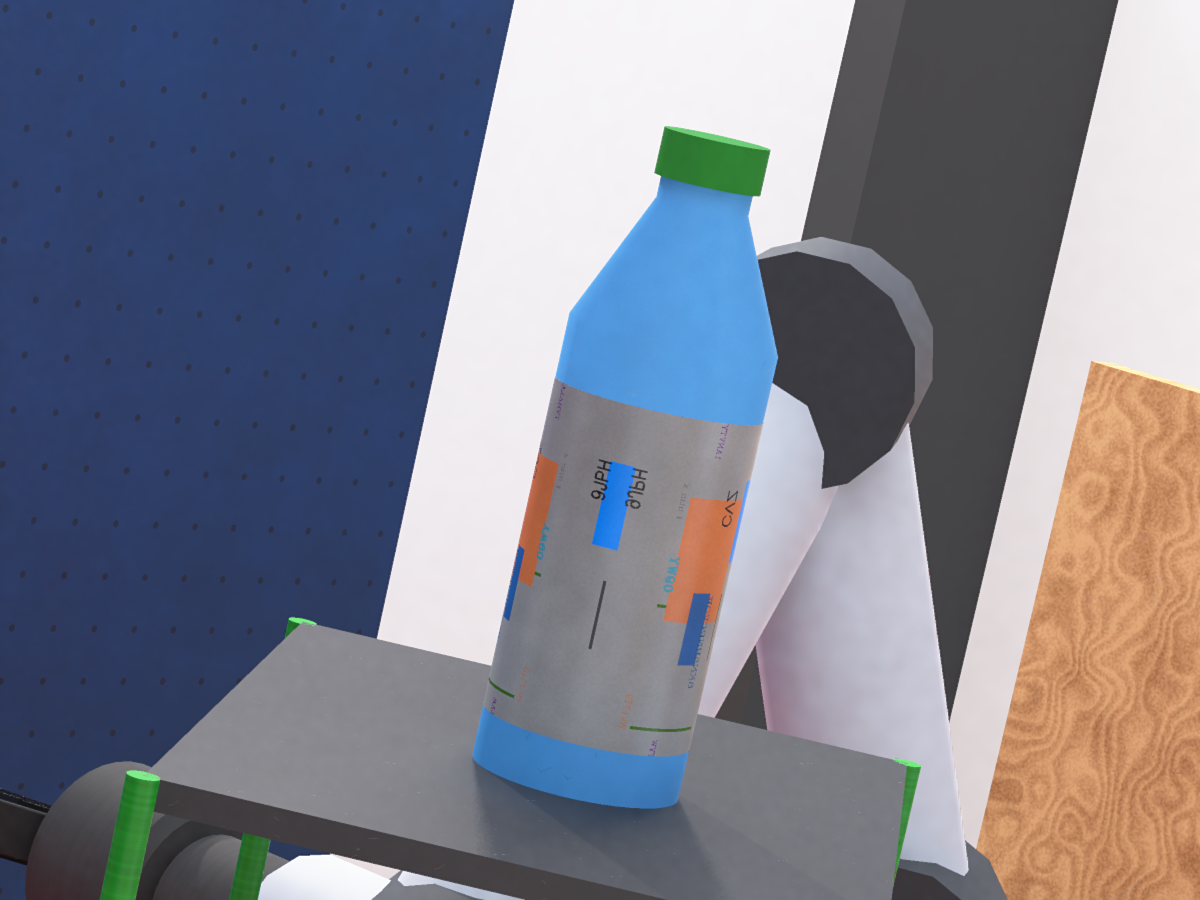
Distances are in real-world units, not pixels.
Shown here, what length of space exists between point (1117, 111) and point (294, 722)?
358.9 centimetres

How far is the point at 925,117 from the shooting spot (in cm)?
450.7

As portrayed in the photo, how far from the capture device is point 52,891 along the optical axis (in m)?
1.530

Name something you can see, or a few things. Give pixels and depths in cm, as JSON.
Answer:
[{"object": "bottle", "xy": [637, 495], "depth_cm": 117.5}]

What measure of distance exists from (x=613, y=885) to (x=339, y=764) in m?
0.104

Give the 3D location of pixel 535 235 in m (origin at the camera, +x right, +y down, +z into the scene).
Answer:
(-0.075, -0.251, 5.076)

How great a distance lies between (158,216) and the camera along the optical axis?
219.4 centimetres

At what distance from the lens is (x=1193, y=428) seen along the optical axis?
2297 millimetres

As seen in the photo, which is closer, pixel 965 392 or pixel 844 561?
pixel 844 561

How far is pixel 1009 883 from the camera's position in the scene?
236.2 centimetres

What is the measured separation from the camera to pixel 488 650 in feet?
16.776

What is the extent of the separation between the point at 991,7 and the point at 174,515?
2424 millimetres

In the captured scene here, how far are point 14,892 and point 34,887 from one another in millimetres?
714

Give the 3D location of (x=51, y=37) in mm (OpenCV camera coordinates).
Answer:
(-267, -201, 2113)

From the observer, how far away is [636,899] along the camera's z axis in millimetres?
1095

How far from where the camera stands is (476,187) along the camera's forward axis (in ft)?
16.786

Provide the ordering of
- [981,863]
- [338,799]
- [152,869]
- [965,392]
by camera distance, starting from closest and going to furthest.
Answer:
[338,799] → [152,869] → [981,863] → [965,392]

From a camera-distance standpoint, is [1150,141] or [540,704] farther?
[1150,141]
